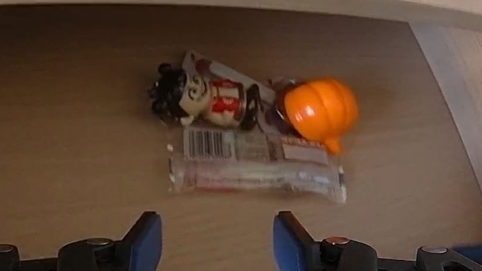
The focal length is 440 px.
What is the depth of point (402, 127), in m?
0.340
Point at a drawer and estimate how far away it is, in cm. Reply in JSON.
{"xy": [23, 133], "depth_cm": 25.0}
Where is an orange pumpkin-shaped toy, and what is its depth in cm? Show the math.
Location: (321, 110)
Opposite edges: (303, 137), (334, 80)
Apparent size = sqrt((334 - 303)**2 + (137 - 80)**2) = 65 px
True size ~ 4.3 cm
Distance from the camera = focal length * true size / apparent size = 440 * 4.3 / 65 = 29.1 cm
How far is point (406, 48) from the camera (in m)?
0.387
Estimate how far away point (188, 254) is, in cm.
24.6
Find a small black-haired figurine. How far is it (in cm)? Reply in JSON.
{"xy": [180, 96], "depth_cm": 27.2}
